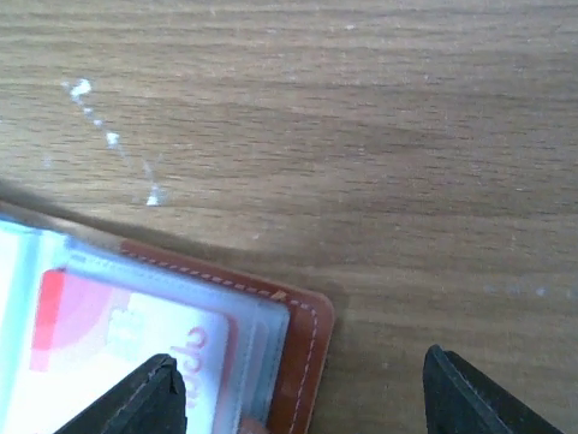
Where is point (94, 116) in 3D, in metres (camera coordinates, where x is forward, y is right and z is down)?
(0.133, -0.054, -0.028)

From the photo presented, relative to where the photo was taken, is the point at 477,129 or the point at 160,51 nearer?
the point at 477,129

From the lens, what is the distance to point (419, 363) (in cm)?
10.5

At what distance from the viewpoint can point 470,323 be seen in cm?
10.2

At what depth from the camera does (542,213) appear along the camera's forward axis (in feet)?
0.323

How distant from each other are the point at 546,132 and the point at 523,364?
5.0 cm

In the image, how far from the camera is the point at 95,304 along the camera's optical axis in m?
0.115

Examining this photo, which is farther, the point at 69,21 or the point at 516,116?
the point at 69,21

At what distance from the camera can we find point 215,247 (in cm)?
12.0

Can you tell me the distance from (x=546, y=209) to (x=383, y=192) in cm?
3.5

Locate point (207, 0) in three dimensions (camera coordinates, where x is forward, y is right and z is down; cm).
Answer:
(12.4, -2.1, -5.7)

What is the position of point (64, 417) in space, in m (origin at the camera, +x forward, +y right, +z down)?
(0.118, -0.056, 0.050)

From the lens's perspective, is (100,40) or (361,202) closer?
(361,202)

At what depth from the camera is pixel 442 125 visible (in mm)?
105

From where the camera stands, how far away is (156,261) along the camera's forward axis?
0.121 metres

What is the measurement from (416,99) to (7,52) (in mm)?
121

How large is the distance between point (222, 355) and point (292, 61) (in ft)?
0.235

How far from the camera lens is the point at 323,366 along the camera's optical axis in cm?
10.9

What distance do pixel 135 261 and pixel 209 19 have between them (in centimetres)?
6.5

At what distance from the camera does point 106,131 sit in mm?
131

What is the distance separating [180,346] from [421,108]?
7.7 centimetres
